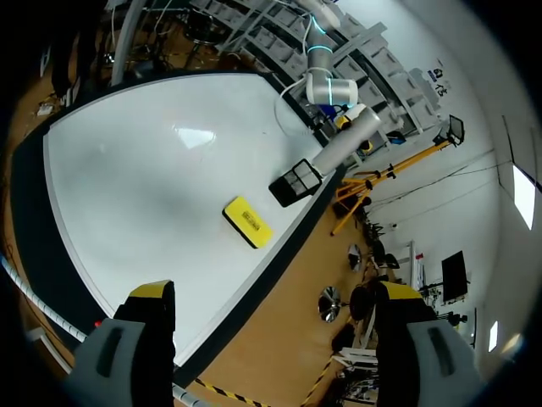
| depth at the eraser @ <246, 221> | 35.6cm. |
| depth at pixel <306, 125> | 74.5cm. |
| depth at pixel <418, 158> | 144.0cm. |
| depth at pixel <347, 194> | 192.7cm. |
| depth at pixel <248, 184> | 42.3cm. |
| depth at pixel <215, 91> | 46.2cm. |
